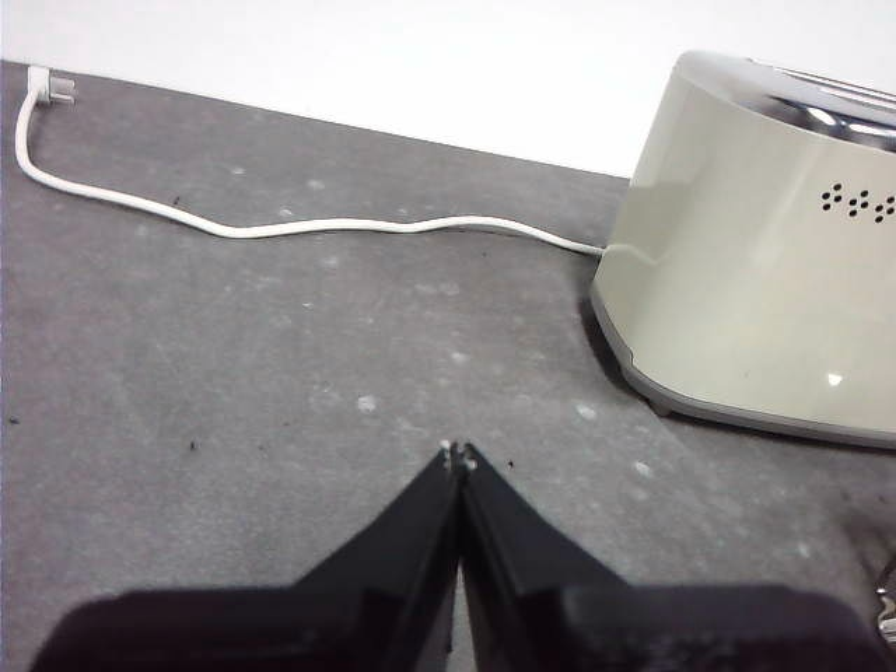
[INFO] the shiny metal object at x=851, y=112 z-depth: 28.1 centimeters
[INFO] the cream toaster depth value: 31.5 centimeters
